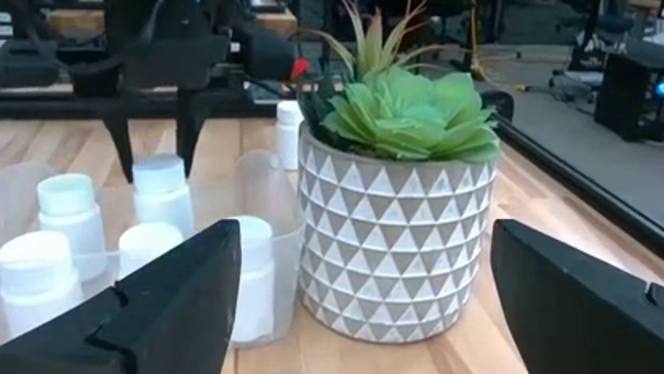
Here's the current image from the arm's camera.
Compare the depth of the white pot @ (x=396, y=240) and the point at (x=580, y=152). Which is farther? point at (x=580, y=152)
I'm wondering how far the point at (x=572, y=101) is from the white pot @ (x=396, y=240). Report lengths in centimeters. 424.5
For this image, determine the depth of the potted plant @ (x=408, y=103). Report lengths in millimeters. 311
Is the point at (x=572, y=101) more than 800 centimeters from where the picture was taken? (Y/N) N.
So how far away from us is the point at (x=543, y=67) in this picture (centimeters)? 468.0
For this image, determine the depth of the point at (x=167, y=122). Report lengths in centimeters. 72.1
